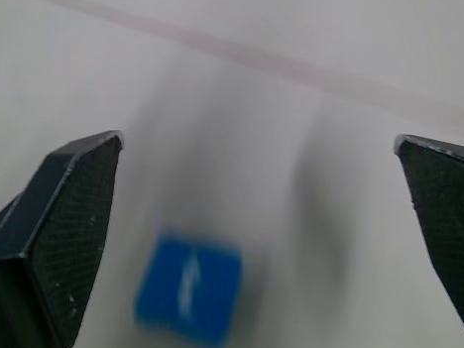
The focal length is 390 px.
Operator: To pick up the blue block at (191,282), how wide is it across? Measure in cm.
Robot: About 2.9 centimetres
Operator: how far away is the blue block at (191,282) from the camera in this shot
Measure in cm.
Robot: About 12.4 centimetres
